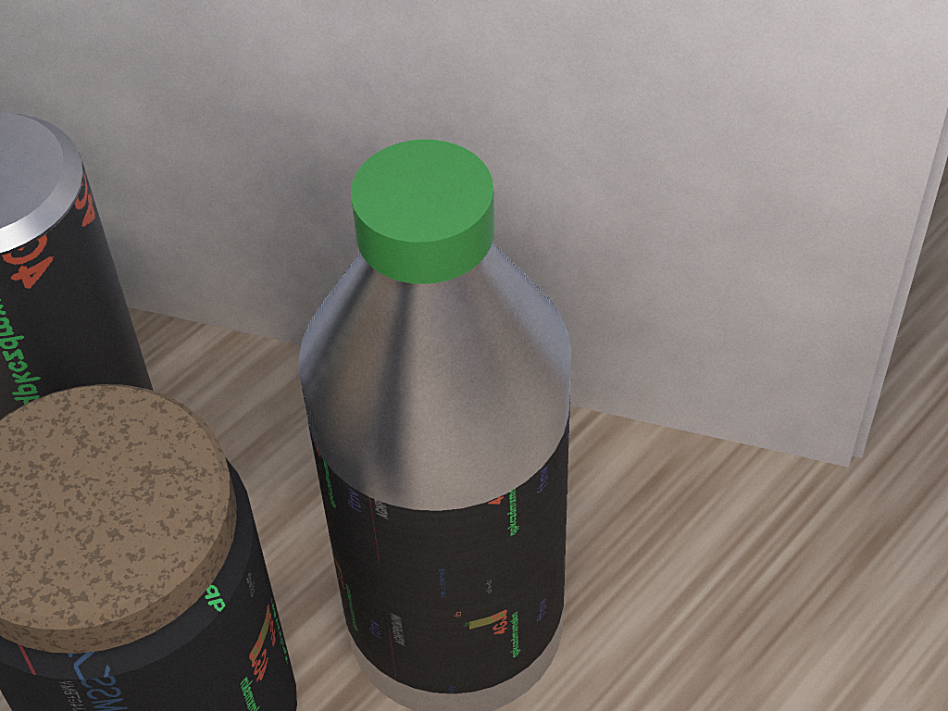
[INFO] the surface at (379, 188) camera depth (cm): 34
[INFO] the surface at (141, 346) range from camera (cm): 55
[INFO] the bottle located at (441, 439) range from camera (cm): 36
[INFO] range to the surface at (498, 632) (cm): 42
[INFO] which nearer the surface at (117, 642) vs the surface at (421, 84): surface at (117, 642)
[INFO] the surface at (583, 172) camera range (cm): 44
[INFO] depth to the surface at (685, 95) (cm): 41
